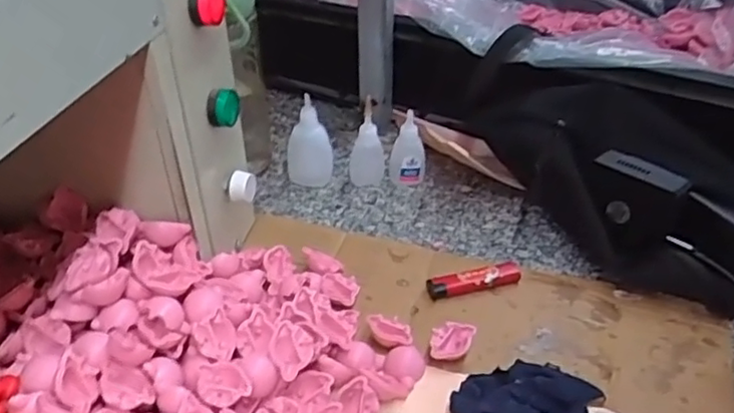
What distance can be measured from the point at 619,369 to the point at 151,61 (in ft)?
1.227

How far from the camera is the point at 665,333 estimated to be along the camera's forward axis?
49.7cm

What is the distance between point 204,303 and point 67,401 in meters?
0.104

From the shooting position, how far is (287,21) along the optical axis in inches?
29.41

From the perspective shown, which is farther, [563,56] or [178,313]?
[563,56]

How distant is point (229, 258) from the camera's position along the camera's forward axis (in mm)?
498

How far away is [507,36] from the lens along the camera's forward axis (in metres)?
0.623

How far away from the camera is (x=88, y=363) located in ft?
1.282

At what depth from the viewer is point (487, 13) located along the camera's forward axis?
0.641 metres

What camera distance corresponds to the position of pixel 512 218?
2.029ft

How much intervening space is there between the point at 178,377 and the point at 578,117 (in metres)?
0.418

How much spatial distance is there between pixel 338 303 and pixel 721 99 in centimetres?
36.3

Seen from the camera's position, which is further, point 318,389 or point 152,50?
point 318,389

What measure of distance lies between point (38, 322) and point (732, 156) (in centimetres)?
57.4

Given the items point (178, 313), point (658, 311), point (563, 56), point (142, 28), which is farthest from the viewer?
point (563, 56)

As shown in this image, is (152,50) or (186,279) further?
(186,279)

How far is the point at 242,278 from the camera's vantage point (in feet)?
1.593

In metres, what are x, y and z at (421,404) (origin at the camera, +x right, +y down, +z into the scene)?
(0.036, 0.133, 0.445)

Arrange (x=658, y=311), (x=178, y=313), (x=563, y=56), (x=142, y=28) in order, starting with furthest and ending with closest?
1. (x=563, y=56)
2. (x=658, y=311)
3. (x=178, y=313)
4. (x=142, y=28)

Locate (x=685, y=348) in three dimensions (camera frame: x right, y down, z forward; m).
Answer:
(0.228, 0.102, 0.486)

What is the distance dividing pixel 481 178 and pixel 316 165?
0.534ft

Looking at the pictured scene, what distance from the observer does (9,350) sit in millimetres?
401

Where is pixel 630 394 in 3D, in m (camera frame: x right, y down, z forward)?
(0.177, 0.127, 0.455)
